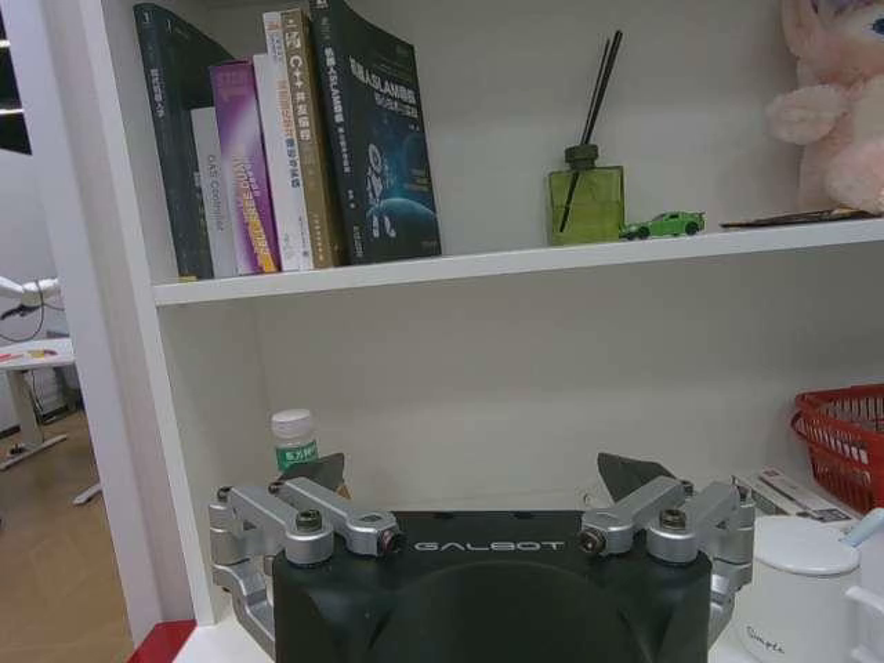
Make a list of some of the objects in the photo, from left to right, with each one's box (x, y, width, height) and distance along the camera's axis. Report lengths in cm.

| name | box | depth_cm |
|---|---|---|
| book | [134, 3, 98, 277] | 51.9 |
| book | [191, 106, 47, 172] | 55.1 |
| book | [210, 61, 70, 214] | 53.2 |
| book | [253, 54, 59, 217] | 52.6 |
| white bottle | [272, 409, 47, 63] | 53.5 |
| book | [280, 10, 67, 258] | 52.0 |
| book | [311, 0, 130, 264] | 56.6 |
| green glass diffuser bottle | [548, 144, 78, 102] | 66.3 |
| green toy car | [620, 211, 86, 29] | 49.9 |
| white mug | [733, 517, 151, 146] | 40.5 |
| white box | [735, 468, 123, 64] | 65.7 |
| pink plush toy | [768, 0, 116, 214] | 58.1 |
| red plastic basket | [793, 385, 91, 129] | 61.5 |

